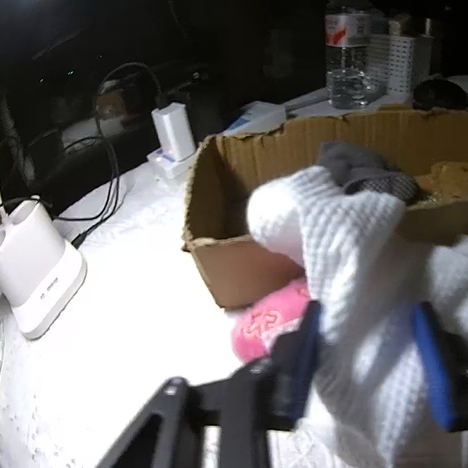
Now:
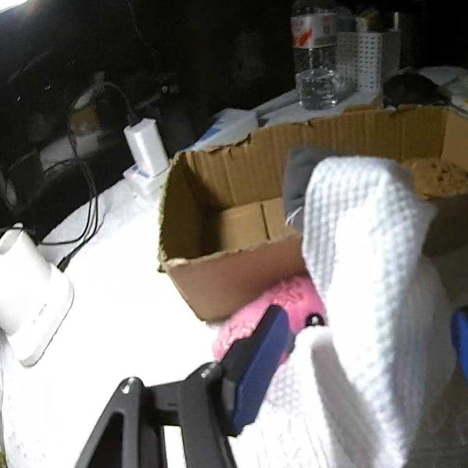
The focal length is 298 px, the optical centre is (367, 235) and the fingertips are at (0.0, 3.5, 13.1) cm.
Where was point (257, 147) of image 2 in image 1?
[289, 138]
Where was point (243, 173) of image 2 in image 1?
[273, 162]
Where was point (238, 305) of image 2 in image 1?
[262, 293]
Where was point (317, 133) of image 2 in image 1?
[351, 128]
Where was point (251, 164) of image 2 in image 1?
[283, 154]
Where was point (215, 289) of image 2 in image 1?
[240, 273]
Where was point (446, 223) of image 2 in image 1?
out of view
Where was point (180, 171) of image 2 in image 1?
[209, 155]
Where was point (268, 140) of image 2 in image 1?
[301, 131]
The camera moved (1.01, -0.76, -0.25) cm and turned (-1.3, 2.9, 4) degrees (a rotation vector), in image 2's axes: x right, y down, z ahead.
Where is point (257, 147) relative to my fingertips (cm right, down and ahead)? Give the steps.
In image 1: (289, 138)
Lens distortion: too large to triangulate
Estimated depth ≈ 22.9 cm
Right of the camera ≈ -9.2 cm
Down from the camera ≈ -7.3 cm
Offset = (right, down, depth) - fingertips = (-9.2, -7.3, 22.9) - (0.0, 3.5, 13.1) = (-9.2, -10.8, 9.8) cm
Between the fingers? no
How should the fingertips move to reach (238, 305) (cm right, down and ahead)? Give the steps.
In image 1: (262, 293)
Lens distortion: too large to triangulate
Estimated depth ≈ 16.9 cm
Right of the camera ≈ -8.0 cm
Down from the camera ≈ 4.4 cm
Offset = (right, down, depth) - fingertips = (-8.0, 4.4, 16.9) - (0.0, 3.5, 13.1) = (-8.0, 0.9, 3.8) cm
Between the fingers? no
